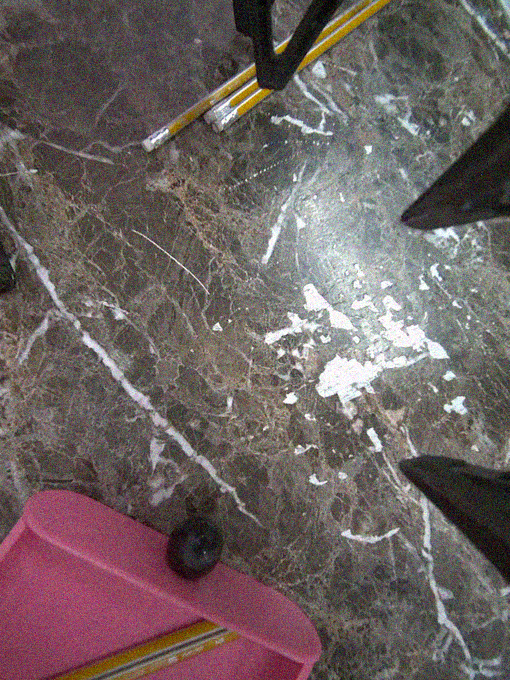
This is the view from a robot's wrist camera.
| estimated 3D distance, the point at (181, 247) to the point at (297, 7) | 0.219 meters |
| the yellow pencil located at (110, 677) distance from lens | 0.162 meters |
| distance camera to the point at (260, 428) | 0.204 meters |
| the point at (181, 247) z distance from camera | 0.206 meters |
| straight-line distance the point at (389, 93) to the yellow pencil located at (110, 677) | 0.445 meters |
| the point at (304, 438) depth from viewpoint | 0.208 meters |
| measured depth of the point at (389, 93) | 0.239 meters |
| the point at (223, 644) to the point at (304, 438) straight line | 0.133 meters |
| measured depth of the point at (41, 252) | 0.193 meters |
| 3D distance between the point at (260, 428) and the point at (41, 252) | 0.184 meters |
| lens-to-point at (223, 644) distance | 0.174 meters |
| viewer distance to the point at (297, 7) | 0.233 meters |
